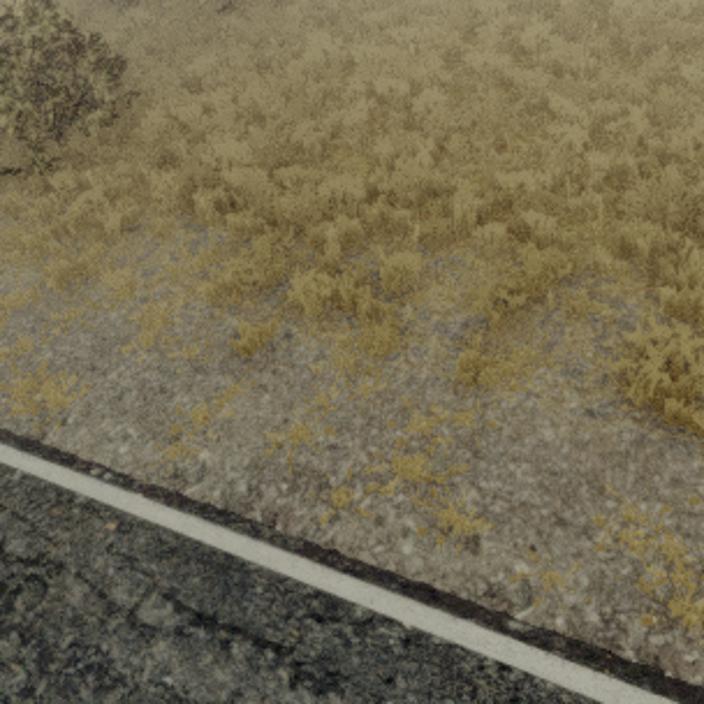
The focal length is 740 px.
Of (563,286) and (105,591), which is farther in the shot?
(563,286)

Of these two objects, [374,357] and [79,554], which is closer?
[79,554]

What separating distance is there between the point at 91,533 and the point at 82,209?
4.53 m

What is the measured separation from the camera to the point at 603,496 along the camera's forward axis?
244 inches

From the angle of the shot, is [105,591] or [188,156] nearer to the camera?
[105,591]

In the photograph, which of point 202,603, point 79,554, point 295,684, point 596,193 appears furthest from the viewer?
point 596,193

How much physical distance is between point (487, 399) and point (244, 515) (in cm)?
236

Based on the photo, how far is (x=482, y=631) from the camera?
5.68 m

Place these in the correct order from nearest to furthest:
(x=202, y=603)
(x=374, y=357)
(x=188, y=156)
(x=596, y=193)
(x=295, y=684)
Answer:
(x=295, y=684) → (x=202, y=603) → (x=374, y=357) → (x=596, y=193) → (x=188, y=156)

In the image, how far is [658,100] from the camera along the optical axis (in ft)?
27.9

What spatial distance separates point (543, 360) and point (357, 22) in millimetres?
6654

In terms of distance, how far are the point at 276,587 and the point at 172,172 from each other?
5.52 m

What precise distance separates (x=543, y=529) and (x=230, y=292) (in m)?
4.14

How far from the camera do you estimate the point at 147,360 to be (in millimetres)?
8070

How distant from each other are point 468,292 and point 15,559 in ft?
15.3

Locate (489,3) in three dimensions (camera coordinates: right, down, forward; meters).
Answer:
(2.06, -5.19, 10.41)

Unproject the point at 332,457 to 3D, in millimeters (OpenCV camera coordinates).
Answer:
(-196, 876, 6900)

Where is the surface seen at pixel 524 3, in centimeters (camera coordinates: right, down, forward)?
(255, -515, 1035)

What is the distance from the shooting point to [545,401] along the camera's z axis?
22.2 feet

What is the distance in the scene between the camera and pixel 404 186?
8.50 metres

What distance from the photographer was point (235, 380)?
301 inches

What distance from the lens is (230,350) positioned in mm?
7894

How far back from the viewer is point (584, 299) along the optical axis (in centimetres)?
708
